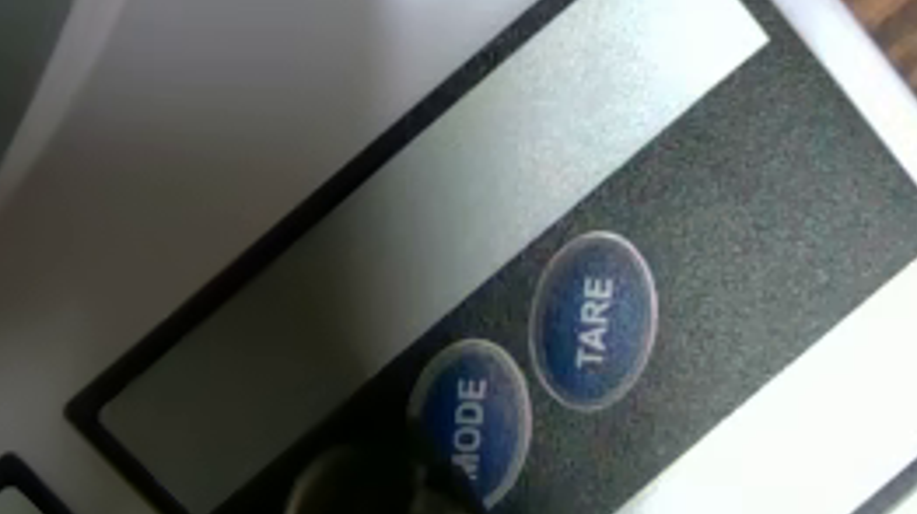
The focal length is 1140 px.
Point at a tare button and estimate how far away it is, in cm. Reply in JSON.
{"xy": [596, 284], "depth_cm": 9.8}
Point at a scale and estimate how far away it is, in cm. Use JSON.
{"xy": [470, 159], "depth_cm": 9.7}
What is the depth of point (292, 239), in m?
0.10
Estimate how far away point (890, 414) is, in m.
0.10
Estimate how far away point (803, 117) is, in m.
0.10
